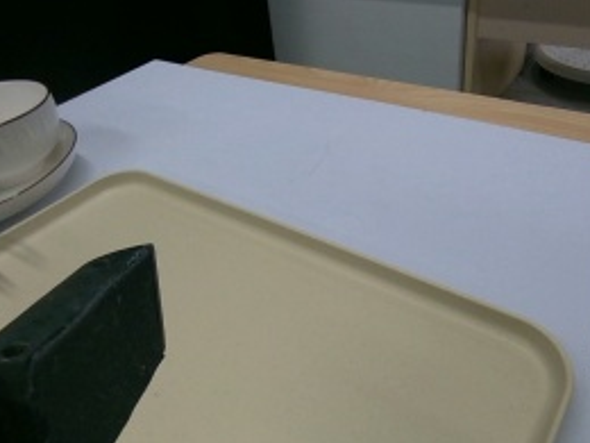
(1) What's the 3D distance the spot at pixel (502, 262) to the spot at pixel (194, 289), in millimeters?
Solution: 192 mm
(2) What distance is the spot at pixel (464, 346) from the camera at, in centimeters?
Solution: 24.7 cm
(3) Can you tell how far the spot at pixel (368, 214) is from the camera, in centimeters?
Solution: 34.9 cm
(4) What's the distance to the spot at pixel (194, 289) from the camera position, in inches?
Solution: 12.3 in
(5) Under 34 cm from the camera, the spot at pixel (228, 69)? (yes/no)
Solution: no
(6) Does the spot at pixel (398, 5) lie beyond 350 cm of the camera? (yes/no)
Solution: no
